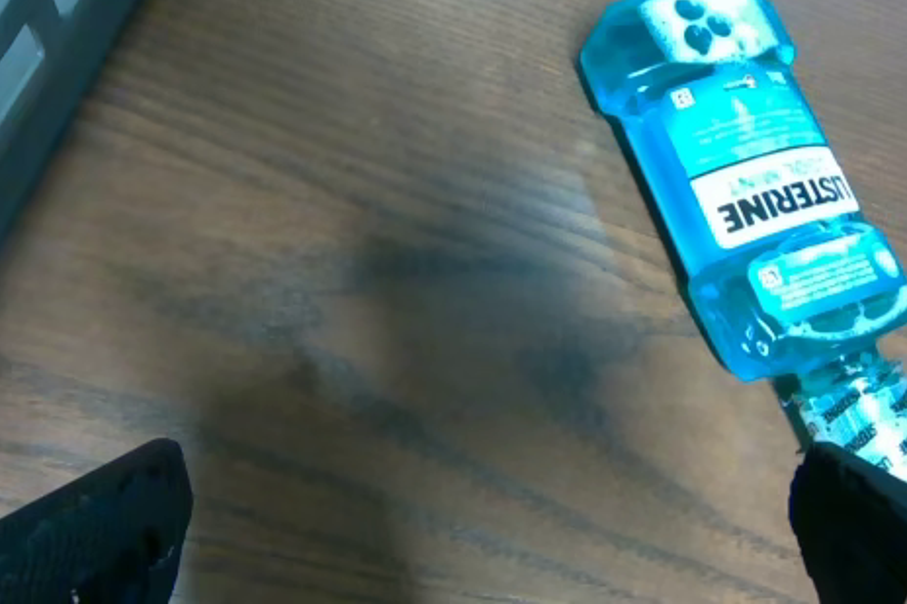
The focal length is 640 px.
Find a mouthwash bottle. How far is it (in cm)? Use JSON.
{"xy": [800, 290], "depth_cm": 18.6}
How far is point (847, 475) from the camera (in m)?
0.081
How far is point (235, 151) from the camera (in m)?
0.201
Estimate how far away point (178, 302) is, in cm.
18.2
